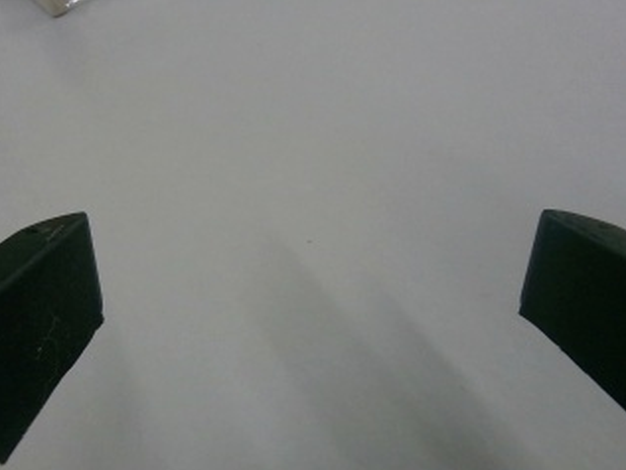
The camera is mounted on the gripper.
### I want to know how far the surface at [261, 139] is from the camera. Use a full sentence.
The z-distance from the camera to the surface at [261, 139] is 20 cm.

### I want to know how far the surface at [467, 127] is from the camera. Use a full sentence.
The z-distance from the camera to the surface at [467, 127] is 19 cm.

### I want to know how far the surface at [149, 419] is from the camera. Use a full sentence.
The z-distance from the camera to the surface at [149, 419] is 13 cm.

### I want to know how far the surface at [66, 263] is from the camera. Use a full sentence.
The z-distance from the camera to the surface at [66, 263] is 7 cm.

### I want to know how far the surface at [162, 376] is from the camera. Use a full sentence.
The z-distance from the camera to the surface at [162, 376] is 14 cm.

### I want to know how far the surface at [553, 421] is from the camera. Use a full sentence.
The z-distance from the camera to the surface at [553, 421] is 13 cm.

